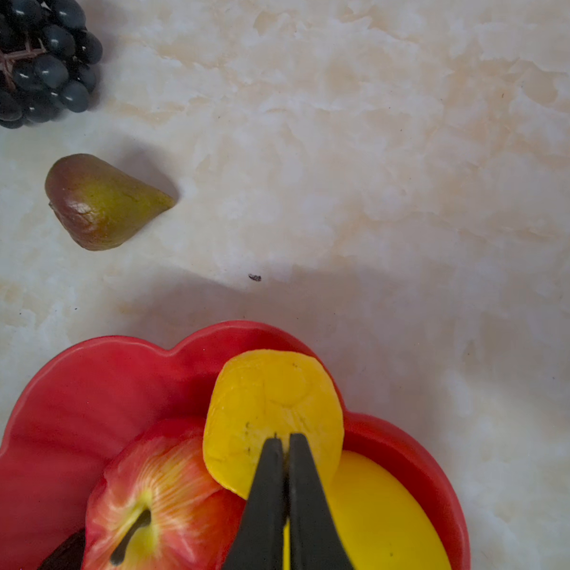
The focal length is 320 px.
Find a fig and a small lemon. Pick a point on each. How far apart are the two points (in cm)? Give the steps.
Fig: pixel (104, 202), depth ≈ 17.6 cm
Small lemon: pixel (271, 410), depth ≈ 11.1 cm
Offset in the image plane ≈ 12.5 cm
Depth offset = 17.6 − 11.1 = 6.5 cm
Total distance = √(offset in the image plane² + depth offset²) = √(12.5² + 6.5²) = 14.1 cm
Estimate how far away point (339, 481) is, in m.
0.134
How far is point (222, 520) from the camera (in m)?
0.130
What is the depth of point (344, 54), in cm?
23.3
